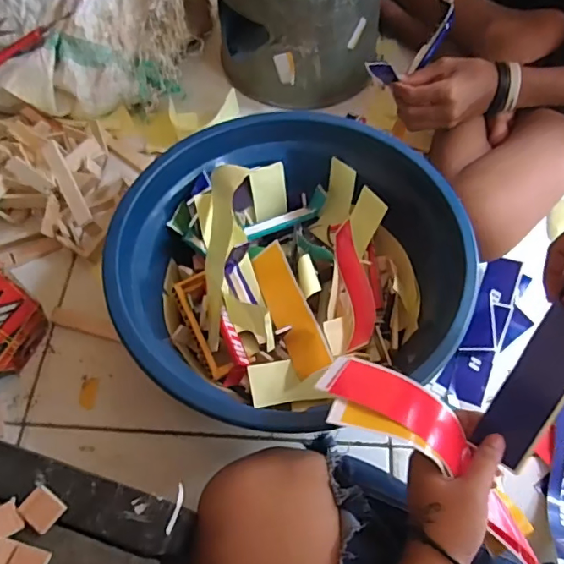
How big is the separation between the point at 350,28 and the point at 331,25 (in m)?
0.03

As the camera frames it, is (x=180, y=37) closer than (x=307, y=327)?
No

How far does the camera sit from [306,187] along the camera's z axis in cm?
65.2

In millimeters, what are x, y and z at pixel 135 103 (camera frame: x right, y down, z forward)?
(-210, -258, 769)

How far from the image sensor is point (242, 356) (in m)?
0.53

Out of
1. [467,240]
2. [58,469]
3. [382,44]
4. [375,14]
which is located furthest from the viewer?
[382,44]

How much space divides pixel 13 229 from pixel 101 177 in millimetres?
134

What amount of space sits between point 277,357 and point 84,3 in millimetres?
588

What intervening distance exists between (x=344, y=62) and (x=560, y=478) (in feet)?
2.01

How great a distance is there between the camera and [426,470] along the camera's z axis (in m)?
0.34

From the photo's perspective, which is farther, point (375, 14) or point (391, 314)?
point (375, 14)

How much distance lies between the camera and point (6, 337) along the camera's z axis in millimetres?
550

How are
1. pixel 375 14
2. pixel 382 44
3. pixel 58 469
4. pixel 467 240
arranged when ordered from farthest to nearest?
pixel 382 44
pixel 375 14
pixel 467 240
pixel 58 469

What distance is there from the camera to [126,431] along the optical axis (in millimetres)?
554

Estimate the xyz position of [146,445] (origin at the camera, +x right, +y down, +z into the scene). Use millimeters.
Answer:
(-147, 180, 550)

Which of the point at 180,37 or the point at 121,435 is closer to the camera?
the point at 121,435

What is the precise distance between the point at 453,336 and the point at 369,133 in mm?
250

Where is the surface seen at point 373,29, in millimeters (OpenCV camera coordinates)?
(136, -368, 754)

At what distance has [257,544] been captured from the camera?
1.181ft

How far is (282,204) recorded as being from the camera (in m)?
0.65

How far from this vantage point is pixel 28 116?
29.53 inches

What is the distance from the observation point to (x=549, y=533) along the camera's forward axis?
1.551 ft

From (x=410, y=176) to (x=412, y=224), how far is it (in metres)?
0.05
